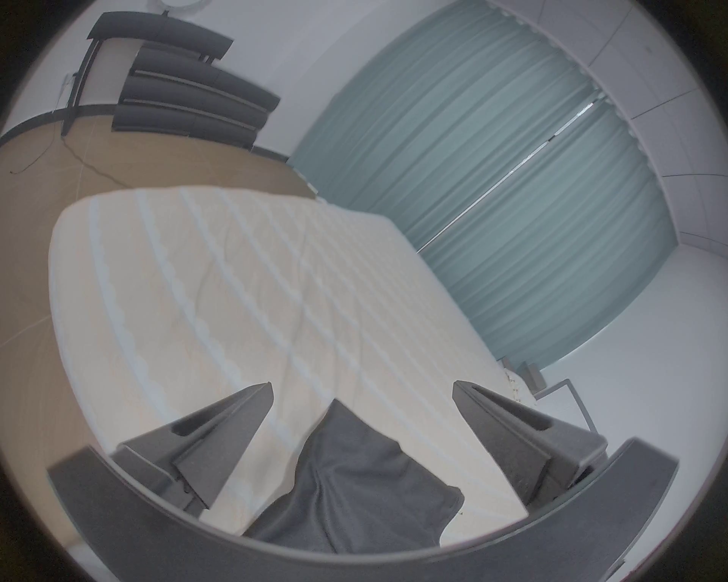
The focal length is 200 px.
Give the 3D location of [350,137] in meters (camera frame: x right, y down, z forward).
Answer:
(-0.116, -1.397, 1.505)

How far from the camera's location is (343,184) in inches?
65.70

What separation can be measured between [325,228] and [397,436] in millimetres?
510

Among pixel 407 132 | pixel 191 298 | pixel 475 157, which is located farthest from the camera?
pixel 407 132

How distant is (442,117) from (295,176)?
4.786ft

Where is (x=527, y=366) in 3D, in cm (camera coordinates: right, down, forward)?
(159.4, 72.5, 148.1)

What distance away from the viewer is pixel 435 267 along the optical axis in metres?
1.59

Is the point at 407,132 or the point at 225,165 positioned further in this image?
the point at 407,132

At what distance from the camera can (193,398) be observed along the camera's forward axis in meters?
0.13

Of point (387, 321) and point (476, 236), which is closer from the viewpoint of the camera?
point (387, 321)

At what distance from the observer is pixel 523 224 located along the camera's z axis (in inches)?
47.60

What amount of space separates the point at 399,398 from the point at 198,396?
31.5 centimetres

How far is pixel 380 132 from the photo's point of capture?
1.40m

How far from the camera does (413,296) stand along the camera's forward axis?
0.70 meters

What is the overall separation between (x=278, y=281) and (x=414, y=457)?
14.68 inches

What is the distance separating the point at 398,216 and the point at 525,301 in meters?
1.31

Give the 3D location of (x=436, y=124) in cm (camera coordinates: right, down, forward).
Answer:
(58.6, -133.3, 121.2)

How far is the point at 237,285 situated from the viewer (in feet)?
0.78

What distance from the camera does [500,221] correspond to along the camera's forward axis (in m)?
1.28

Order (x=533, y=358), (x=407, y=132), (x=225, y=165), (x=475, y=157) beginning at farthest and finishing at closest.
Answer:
(x=533, y=358), (x=407, y=132), (x=475, y=157), (x=225, y=165)

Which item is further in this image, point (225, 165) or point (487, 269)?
point (487, 269)

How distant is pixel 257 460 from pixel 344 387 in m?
0.15

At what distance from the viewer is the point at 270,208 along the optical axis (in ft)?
1.27
